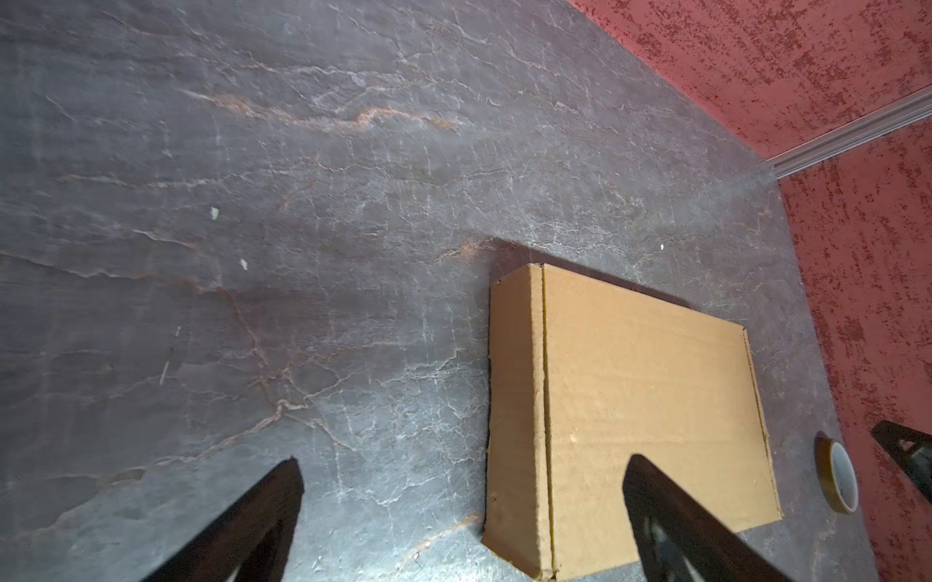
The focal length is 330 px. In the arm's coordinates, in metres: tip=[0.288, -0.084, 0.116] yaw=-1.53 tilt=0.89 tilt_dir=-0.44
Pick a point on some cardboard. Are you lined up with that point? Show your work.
Cardboard: pixel (623, 374)
Where the gripper would land if it went straight down: (363, 438)
Gap right in the picture ≈ 0.159 m
Gap up in the picture ≈ 0.033 m
Picture right, in the arm's axes = (cos(yaw), sin(yaw)) = (cos(-1.53), sin(-1.53)) = (0.041, -0.999)
Picture up, in the arm's axes = (-sin(yaw), cos(yaw)) = (0.999, 0.041)
Move = gap right · picture right + gap up · picture up = 0.159 · (0.041, -0.999) + 0.033 · (0.999, 0.041) = (0.039, -0.157) m
Goal = tip + move = (0.288, -0.084) + (0.039, -0.157) = (0.327, -0.241) m
Distance to move = √(0.039² + (-0.157)²) = 0.162 m
Lined up (within 0.02 m)? 0.162 ≥ 0.02, so no
